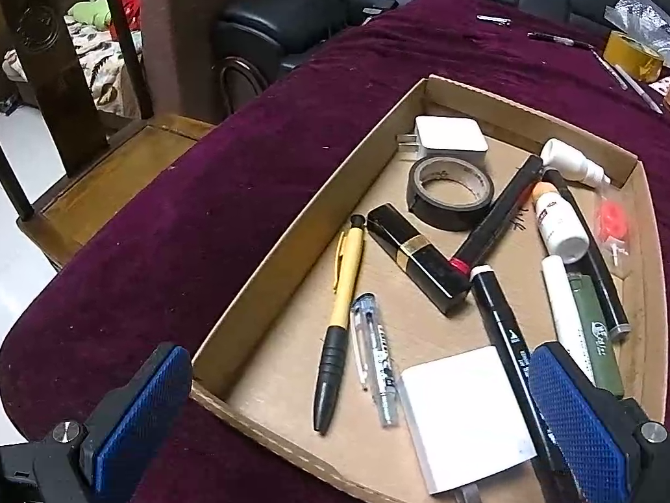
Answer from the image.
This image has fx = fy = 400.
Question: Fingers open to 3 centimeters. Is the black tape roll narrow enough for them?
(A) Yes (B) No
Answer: B

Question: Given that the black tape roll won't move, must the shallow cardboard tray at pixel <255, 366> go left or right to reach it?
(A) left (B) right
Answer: B

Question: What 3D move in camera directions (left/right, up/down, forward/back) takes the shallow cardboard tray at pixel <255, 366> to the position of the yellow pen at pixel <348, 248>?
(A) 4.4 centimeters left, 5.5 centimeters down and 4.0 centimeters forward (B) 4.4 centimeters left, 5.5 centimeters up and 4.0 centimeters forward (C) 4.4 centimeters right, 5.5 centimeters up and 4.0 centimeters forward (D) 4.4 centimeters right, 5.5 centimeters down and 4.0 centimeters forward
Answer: C

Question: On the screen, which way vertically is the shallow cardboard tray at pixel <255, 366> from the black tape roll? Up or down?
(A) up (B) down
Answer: B

